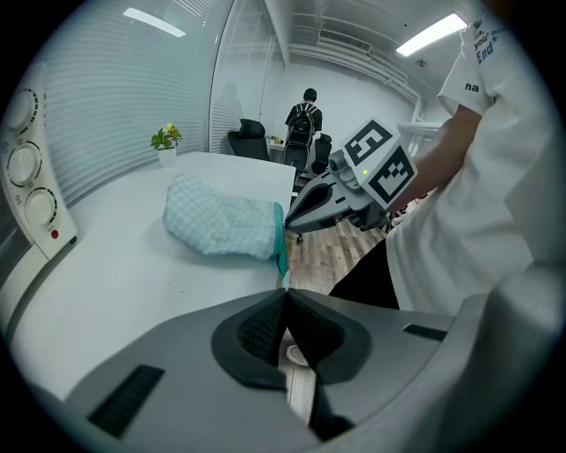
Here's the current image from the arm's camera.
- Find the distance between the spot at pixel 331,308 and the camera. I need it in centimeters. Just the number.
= 7.1
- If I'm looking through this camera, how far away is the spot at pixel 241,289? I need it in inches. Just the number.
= 5.5
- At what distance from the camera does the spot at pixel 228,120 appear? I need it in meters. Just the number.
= 0.854
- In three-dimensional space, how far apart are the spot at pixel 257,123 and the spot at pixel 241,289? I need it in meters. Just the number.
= 1.427
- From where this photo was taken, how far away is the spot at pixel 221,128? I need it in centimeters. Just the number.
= 80.8
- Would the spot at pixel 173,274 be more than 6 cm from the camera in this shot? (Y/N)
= Y
